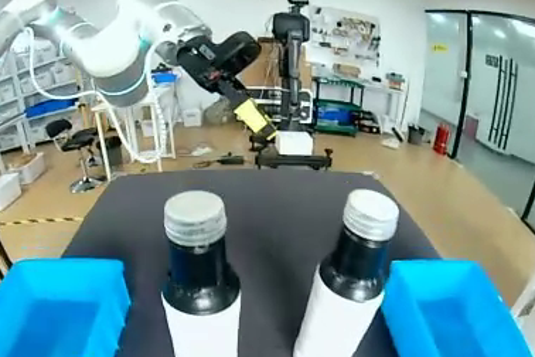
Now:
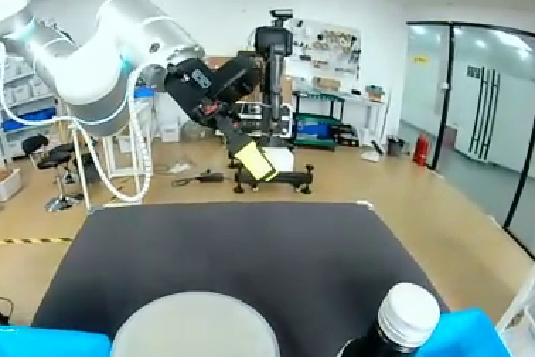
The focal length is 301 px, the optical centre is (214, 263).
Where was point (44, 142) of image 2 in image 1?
[67, 126]
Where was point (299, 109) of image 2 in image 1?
[319, 95]
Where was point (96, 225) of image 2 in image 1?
[117, 188]
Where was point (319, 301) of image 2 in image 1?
[319, 250]
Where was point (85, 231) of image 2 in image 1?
[106, 194]
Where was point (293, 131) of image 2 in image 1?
[314, 116]
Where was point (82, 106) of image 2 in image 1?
[105, 79]
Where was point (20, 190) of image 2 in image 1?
[44, 172]
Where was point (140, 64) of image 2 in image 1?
[155, 42]
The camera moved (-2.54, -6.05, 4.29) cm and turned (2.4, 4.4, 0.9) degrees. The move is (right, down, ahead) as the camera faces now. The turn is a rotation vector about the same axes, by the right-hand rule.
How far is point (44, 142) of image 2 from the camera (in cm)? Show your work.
Match in image 1: (67, 126)
Lens distortion: too large to triangulate
Depth by eye ≈ 214.5 cm
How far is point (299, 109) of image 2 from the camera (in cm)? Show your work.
Match in image 1: (319, 95)
Lens distortion: too large to triangulate
Depth by eye ≈ 354.0 cm
